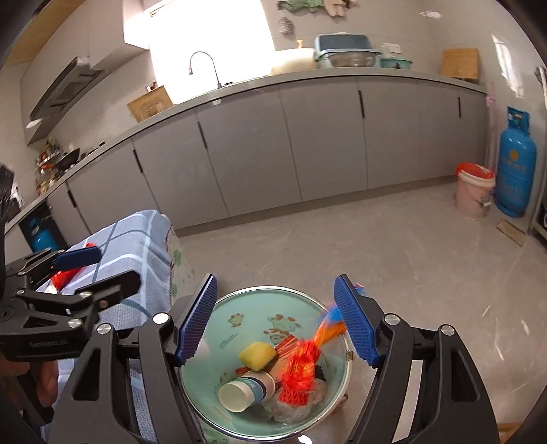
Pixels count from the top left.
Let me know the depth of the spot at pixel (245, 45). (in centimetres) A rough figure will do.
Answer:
111 centimeters
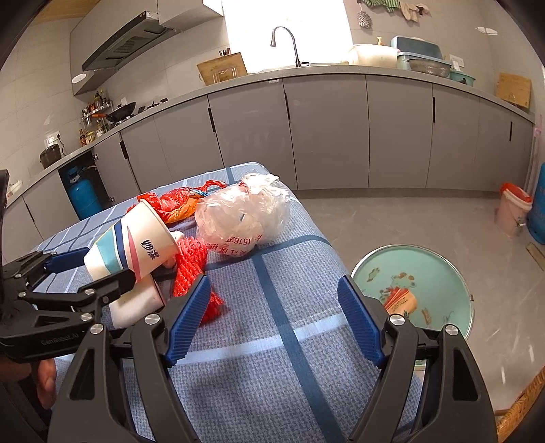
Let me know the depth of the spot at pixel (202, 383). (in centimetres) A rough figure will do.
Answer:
11 centimeters
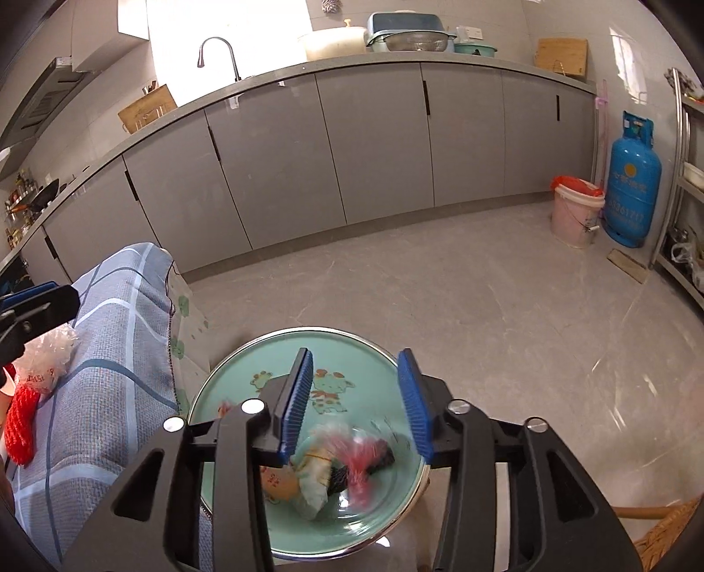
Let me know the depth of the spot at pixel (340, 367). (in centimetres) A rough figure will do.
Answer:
28 centimeters
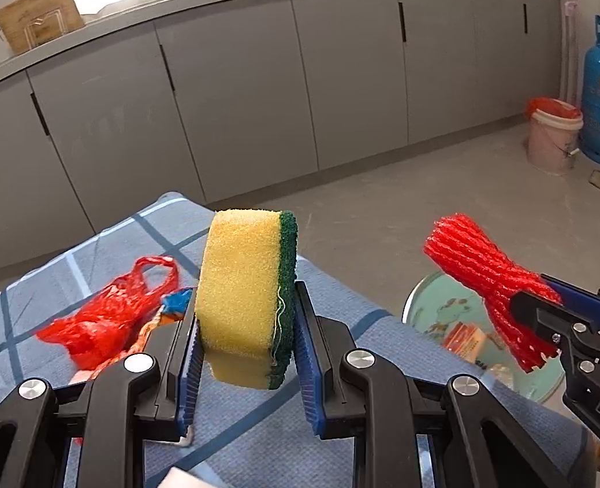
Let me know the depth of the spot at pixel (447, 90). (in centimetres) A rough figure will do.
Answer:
129 centimeters
